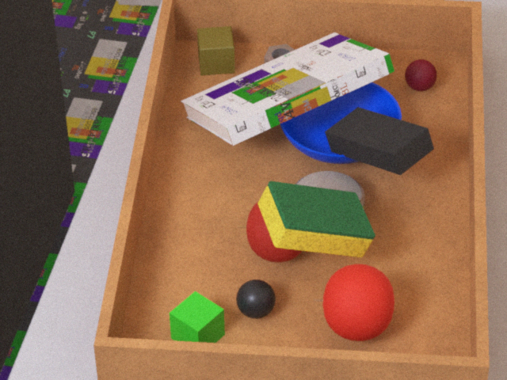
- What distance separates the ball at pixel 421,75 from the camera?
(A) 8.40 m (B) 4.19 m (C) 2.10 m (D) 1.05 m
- (C)
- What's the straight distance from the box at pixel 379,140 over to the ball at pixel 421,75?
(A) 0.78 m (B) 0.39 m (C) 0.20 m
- (C)
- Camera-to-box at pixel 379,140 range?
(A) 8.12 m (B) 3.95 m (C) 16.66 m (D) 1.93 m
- (D)
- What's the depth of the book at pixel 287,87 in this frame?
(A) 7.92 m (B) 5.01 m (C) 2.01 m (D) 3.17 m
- (C)
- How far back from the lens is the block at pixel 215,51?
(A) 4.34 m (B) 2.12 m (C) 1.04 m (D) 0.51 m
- (B)
